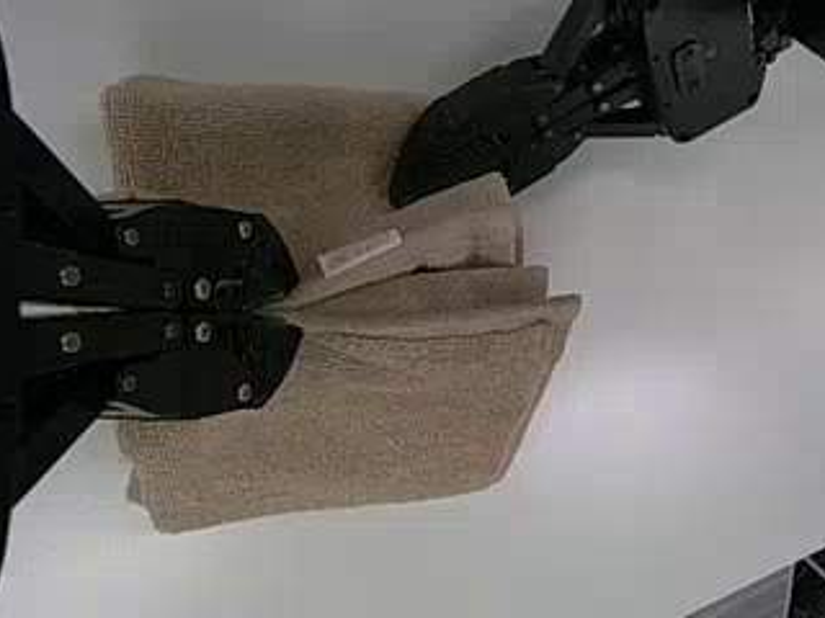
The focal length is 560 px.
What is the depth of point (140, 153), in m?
0.234
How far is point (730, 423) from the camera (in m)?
0.457
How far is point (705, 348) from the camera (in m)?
0.418
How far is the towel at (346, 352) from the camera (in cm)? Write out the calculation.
Physical span ~ 21.9 cm
Edge pixels: (336, 88), (353, 505)
Span in pixels = sqrt((353 - 336)**2 + (505 - 88)**2) = 417 px
Distance = focal length * physical span / span in pixels = 560 * 21.9 / 417 = 29.4 cm
